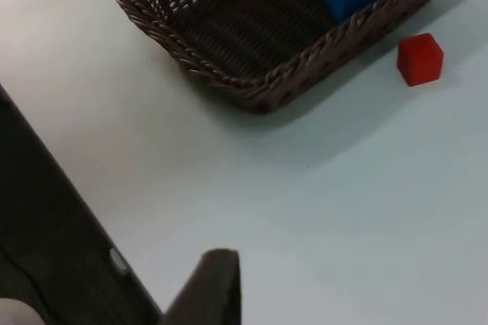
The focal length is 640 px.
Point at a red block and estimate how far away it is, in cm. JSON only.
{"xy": [420, 53], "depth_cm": 52.0}
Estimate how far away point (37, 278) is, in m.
1.246
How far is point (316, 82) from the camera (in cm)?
53.4
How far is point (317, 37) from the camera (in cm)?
56.7
